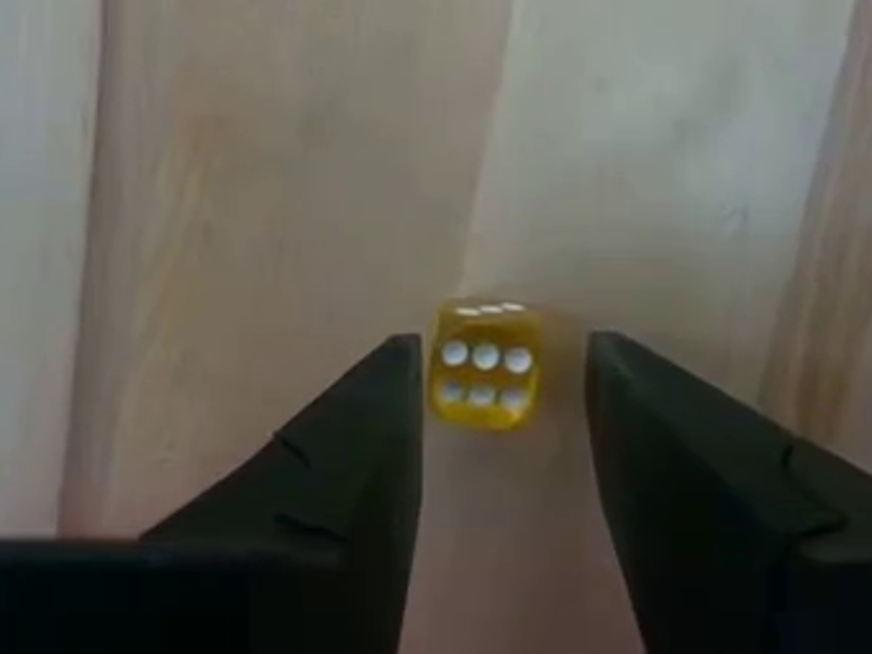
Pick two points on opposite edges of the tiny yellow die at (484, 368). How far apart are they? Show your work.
Real size ≈ 1.7 cm
Edges: (475, 427), (496, 300)
Apparent size = √((496 - 475)² + (427 - 300)²) = 129 px
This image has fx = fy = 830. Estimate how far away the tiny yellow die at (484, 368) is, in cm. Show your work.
Distance = focal length × real size / apparent size = 830 × 1.7 / 129 = 10.9 cm
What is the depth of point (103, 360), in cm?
11.7
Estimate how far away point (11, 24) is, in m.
0.113
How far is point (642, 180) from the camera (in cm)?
11.2
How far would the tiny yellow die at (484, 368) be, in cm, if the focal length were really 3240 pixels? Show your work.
Distance = focal length × real size / apparent size = 3240 × 1.7 / 129 = 42.7 cm
